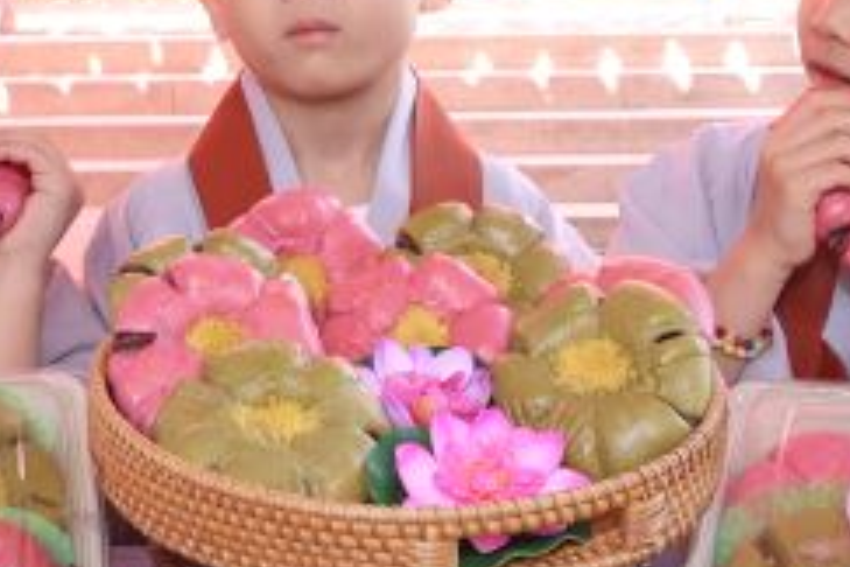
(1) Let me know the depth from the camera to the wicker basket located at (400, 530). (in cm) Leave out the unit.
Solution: 88.9
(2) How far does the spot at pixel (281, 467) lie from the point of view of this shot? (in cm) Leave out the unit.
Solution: 91.4
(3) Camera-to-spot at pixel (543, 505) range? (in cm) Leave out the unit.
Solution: 89.2
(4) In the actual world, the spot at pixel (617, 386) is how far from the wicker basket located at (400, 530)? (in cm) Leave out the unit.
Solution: 13.1
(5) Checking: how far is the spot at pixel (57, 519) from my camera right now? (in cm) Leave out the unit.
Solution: 105.0
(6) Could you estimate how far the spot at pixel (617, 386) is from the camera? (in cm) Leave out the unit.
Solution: 96.6
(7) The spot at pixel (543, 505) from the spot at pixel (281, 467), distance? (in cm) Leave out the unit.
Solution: 10.6
